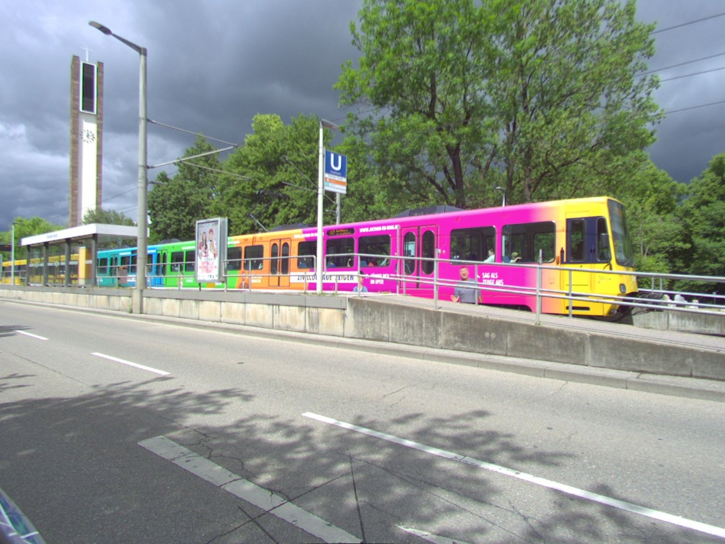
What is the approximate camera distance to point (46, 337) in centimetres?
1115

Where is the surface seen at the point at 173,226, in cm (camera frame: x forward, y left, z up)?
(3328, 1407, 327)

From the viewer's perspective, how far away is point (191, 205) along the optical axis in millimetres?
33206

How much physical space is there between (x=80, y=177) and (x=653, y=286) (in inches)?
3121

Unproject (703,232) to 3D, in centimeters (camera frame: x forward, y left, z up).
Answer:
(5296, -3909, 445)

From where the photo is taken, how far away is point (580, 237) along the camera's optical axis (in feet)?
38.9

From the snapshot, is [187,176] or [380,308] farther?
[187,176]

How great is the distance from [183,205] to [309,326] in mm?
27863

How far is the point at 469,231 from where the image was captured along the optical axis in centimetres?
1635

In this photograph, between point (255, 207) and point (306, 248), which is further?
point (255, 207)

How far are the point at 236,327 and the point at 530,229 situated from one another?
32.1 feet

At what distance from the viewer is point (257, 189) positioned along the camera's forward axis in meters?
28.7

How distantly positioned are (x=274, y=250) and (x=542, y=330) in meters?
15.0

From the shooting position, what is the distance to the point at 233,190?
35232 mm

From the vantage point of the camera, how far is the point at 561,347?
6826 millimetres

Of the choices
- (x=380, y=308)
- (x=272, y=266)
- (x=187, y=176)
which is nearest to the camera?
(x=380, y=308)

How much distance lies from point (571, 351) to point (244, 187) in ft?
83.1

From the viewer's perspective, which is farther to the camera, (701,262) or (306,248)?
(701,262)

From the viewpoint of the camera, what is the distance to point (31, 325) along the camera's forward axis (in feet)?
45.1

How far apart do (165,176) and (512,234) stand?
29.9 meters

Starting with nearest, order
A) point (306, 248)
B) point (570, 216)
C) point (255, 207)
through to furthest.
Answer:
point (570, 216) → point (306, 248) → point (255, 207)

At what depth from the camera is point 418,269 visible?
594 inches

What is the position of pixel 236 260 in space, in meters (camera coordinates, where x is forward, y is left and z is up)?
(12.52, 3.51, 0.31)
